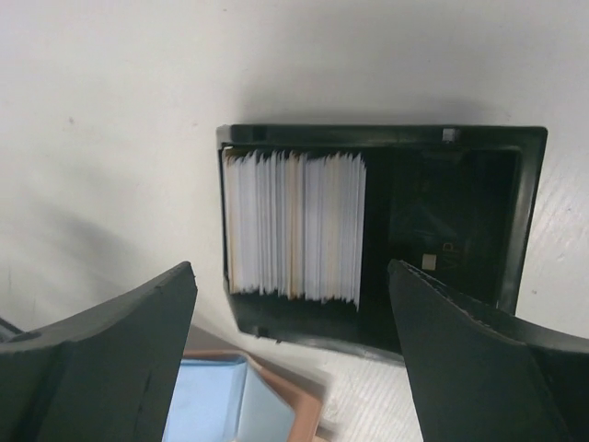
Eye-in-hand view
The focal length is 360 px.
**Question:** Length of the straight line joining the holder at (317, 409) and the black box at (525, 212), in cm?
**Answer:** Approximately 23.8 cm.

**Question:** Does the holder at (317, 409) or the black box at (525, 212) sit farther from the camera?
**Answer:** The farther one is the holder.

**Question:** Can you tell how far the surface at (267, 207) is from the camera, in cm?
**Answer:** Around 20.7 cm.

**Question:** For this image, determine the depth of the surface at (106, 100). In cm, please.
**Answer:** Depth: 30.5 cm.

**Question:** Is the surface at (386, 73) nearer the camera than the surface at (213, 368), or is it the reverse?
**Answer:** The surface at (386, 73) is nearer.

**Question:** Am I right that the surface at (248, 363) is closer to the camera than the surface at (455, 357), or not?
**Answer:** nope

**Question:** From where this photo was taken, how far away is the surface at (57, 179), in cm?
**Answer:** Around 34.9 cm.

**Question:** What's the straight distance from the surface at (106, 100) over to the surface at (267, 207), in cm?
**Answer:** Just about 20.2 cm.

